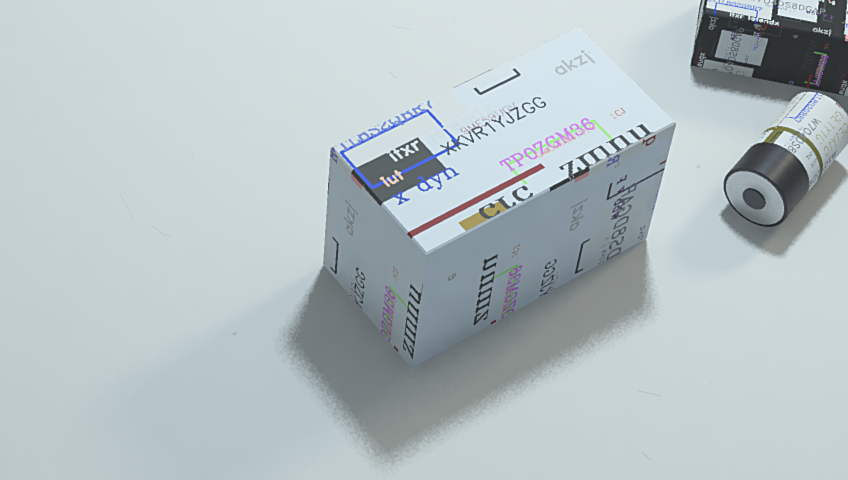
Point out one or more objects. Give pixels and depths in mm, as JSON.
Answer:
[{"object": "box", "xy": [493, 193], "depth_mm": 831}]

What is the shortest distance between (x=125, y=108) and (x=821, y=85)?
33.1 cm

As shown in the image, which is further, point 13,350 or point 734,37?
point 734,37

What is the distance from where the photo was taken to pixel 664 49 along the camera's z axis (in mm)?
1001

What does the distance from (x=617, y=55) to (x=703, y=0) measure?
0.161 ft

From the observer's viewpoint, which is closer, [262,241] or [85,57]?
[262,241]

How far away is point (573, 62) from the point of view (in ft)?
2.890

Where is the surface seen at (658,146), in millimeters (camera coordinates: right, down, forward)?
(99, -39, 869)

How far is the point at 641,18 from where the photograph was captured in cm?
101.3

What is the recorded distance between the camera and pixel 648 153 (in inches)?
34.16

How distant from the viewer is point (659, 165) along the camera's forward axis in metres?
0.882

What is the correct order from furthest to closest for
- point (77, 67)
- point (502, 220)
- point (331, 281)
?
1. point (77, 67)
2. point (331, 281)
3. point (502, 220)

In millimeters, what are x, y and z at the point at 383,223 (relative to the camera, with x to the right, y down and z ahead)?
(-16, -7, 830)

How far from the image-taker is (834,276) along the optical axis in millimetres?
920

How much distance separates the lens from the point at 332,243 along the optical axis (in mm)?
883

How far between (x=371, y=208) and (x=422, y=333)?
0.059 meters

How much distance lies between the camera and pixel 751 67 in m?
0.988

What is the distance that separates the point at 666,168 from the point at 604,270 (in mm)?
70
